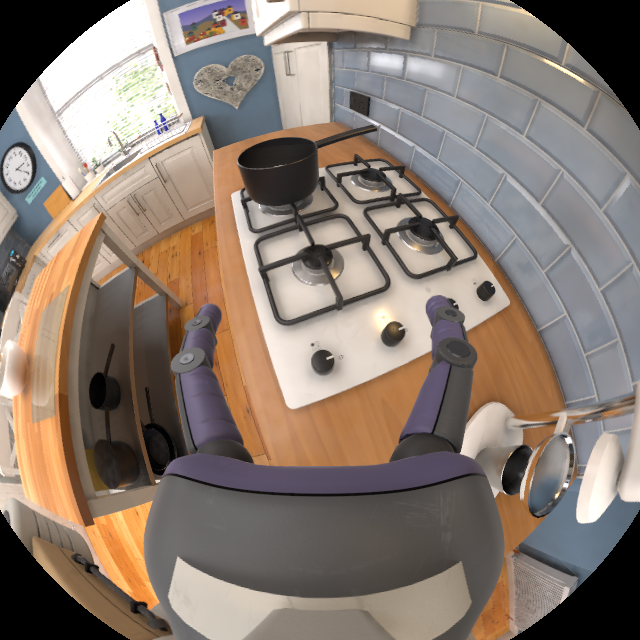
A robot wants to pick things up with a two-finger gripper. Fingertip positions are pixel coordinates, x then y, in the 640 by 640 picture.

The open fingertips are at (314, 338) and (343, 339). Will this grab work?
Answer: No

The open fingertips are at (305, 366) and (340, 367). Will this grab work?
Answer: Yes

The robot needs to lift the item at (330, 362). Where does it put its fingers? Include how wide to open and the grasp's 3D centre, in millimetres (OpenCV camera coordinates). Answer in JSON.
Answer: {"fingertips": [[305, 364], [340, 364]], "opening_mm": 53, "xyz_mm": [5, 68, 336]}

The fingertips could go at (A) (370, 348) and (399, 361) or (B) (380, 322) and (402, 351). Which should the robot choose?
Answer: B

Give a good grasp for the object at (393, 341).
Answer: [[378, 325], [404, 346]]

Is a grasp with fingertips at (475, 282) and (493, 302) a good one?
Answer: Yes

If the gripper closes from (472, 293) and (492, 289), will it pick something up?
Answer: Yes

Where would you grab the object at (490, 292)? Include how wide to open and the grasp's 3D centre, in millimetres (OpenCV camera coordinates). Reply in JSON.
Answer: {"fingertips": [[475, 283], [491, 303]], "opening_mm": 54, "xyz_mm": [338, -55, 375]}

